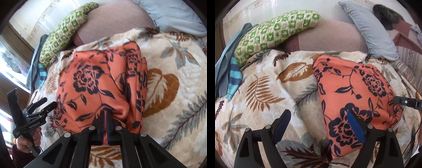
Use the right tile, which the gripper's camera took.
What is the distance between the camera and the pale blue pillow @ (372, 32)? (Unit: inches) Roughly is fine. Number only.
12
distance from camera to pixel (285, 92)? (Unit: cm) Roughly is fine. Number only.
20
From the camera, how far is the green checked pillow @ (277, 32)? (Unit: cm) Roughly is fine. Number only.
27
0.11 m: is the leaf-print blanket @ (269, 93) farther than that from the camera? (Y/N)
Y.
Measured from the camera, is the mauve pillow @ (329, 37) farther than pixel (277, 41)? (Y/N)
Y.
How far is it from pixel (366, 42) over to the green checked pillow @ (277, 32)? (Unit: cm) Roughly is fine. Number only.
53
